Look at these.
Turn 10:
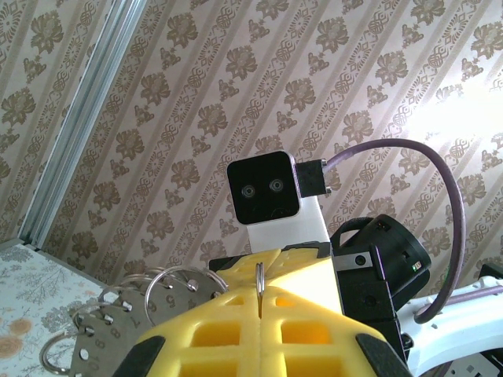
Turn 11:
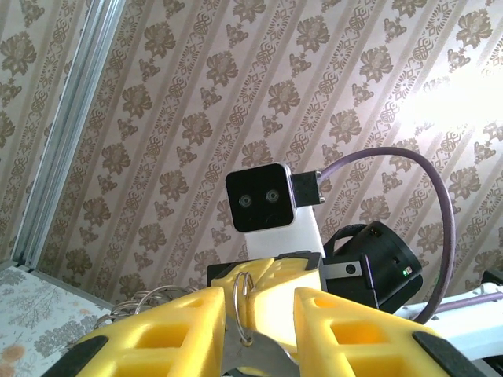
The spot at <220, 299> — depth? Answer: roughly 8.5 cm
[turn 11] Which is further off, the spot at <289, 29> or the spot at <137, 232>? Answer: the spot at <137, 232>
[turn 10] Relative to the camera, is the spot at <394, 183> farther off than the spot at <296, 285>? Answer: yes
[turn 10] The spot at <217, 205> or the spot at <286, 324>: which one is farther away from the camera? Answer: the spot at <217, 205>
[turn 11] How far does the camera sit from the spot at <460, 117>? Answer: roughly 62.2 cm
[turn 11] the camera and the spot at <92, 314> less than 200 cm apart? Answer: yes
